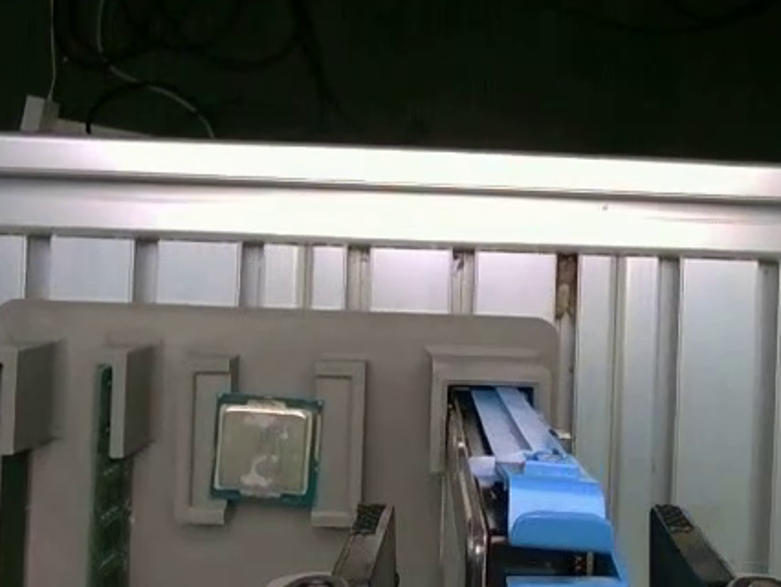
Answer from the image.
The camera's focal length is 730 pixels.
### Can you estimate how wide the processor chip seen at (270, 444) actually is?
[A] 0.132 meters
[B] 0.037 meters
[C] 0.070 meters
B

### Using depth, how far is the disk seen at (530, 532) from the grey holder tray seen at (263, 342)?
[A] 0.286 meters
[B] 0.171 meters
B

